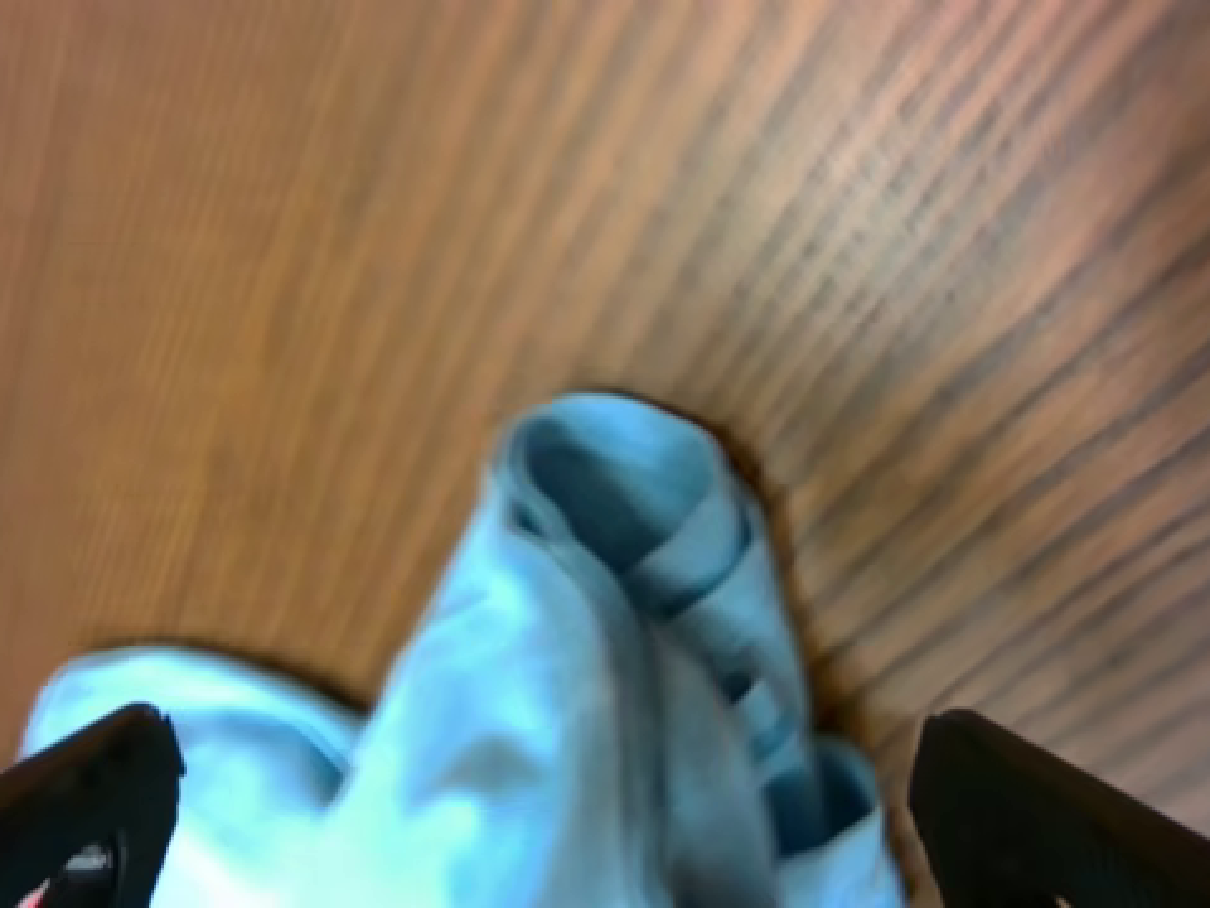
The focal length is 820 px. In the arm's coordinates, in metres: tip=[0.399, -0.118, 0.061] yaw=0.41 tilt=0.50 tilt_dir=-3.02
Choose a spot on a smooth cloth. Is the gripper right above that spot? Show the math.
Smooth cloth: pixel (644, 783)
Where the gripper would land: (693, 574)
Gap right in the image ≈ 0.000 m
Gap up in the image ≈ -0.027 m
Image right, in the arm's axes = (cos(yaw), sin(yaw)) = (cos(0.41), sin(0.41)) = (0.917, 0.399)
Image up, in the arm's axes = (-sin(yaw), cos(yaw)) = (-0.399, 0.917)
Move = gap right × image right + gap up × image up = 0.000 × (0.917, 0.399) + (-0.027) × (-0.399, 0.917) = (0.011, -0.025) m
Target = tip + move = (0.399, -0.118) + (0.011, -0.025) = (0.410, -0.143) m
Length of the move = √(0.011² + (-0.025)²) = 0.027 m
Lined up (within 0.02 m)? 0.027 ≥ 0.02, so no
